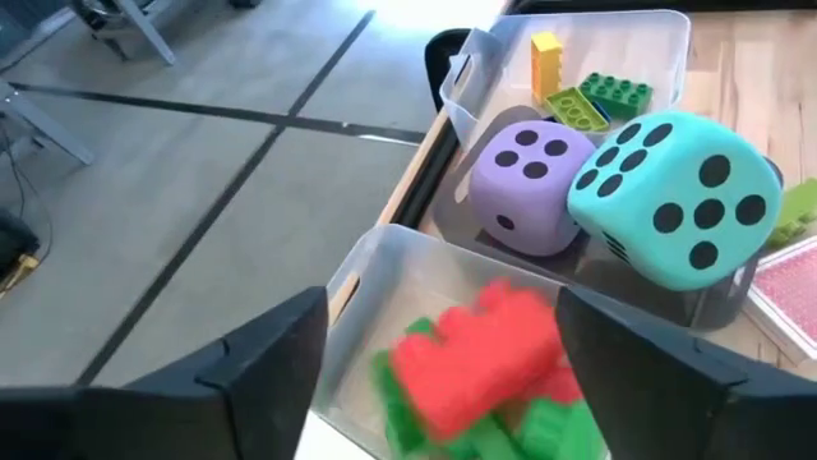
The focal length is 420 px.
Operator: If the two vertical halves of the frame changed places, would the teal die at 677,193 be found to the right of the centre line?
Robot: no
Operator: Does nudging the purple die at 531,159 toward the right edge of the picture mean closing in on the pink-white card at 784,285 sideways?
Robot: yes
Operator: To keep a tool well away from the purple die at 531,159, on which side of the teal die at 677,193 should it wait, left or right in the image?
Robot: right
